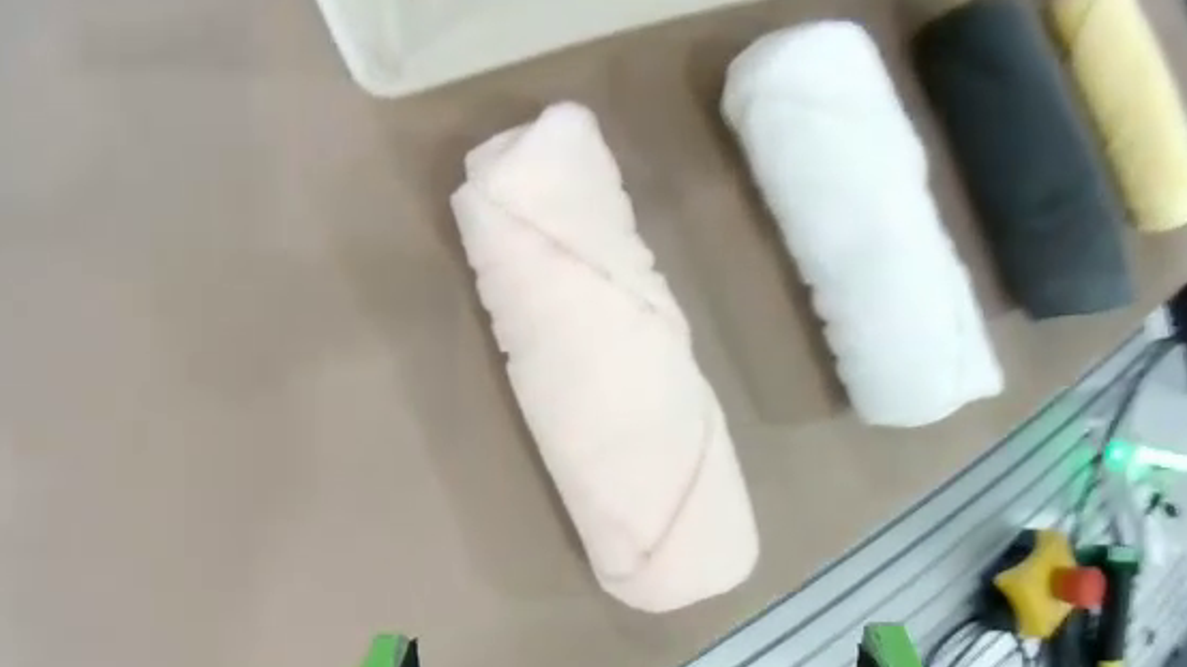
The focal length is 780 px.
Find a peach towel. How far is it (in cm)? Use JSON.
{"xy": [603, 354], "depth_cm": 30.6}
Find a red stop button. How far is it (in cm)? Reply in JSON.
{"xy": [1048, 584], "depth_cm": 63.6}
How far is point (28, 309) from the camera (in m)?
0.270
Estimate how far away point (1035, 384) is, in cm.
49.7
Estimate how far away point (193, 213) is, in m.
0.299
